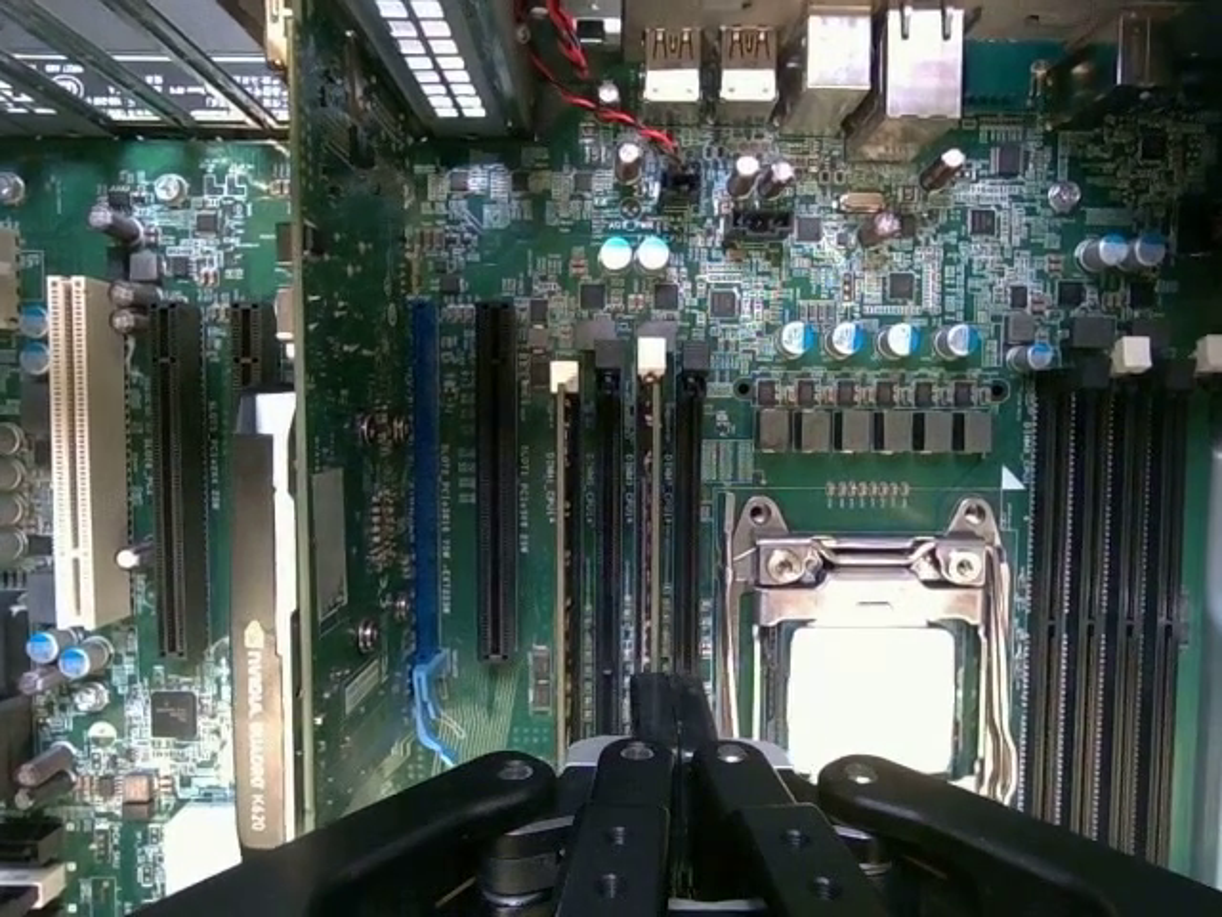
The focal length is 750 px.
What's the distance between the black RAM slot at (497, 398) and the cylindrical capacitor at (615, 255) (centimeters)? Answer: Around 4.6 cm, point to point.
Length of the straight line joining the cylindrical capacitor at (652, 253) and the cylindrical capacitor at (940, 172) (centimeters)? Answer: Estimated: 7.4 cm.
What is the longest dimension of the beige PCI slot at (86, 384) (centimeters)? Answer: Roughly 8.4 cm at its longest.
